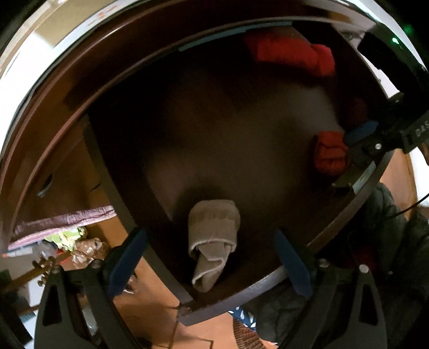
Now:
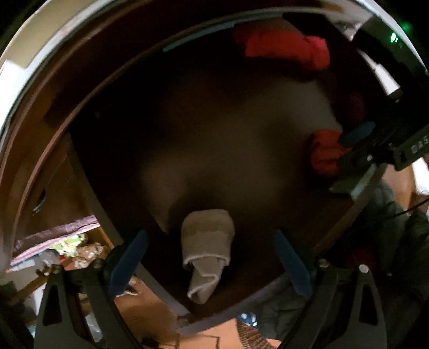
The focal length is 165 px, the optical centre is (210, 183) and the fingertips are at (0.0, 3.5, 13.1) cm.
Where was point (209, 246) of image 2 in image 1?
[216, 232]
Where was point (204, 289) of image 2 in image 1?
[209, 275]
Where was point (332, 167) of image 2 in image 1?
[335, 165]
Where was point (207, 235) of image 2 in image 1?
[214, 222]
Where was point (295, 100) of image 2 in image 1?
[300, 104]
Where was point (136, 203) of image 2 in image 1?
[145, 190]
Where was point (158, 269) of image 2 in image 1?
[164, 253]
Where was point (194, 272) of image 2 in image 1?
[200, 258]
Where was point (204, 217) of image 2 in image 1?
[212, 205]
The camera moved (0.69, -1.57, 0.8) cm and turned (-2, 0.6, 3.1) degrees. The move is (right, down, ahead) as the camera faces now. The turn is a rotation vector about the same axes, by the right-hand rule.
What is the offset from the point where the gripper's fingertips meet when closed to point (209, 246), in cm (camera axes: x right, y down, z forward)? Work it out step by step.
Same point in image 1: (216, 232)
Lens distortion: too large to triangulate
Depth by eye ≈ 12.9 cm
Right of the camera ≈ -0.1 cm
Down from the camera ≈ 5.2 cm
Offset = (right, down, depth) - fingertips = (-0.1, 5.2, 12.9) - (0.0, 3.5, 13.1) = (-0.1, 1.7, -0.2) cm
Between the fingers? maybe
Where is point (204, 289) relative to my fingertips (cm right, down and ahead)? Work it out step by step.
Same point in image 1: (209, 275)
Lens distortion: too large to triangulate
Depth by eye ≈ 11.7 cm
Right of the camera ≈ -0.5 cm
Down from the camera ≈ 8.9 cm
Offset = (right, down, depth) - fingertips = (-0.5, 8.9, 11.7) - (0.0, 3.5, 13.1) = (-0.5, 5.4, -1.4) cm
Between the fingers? no
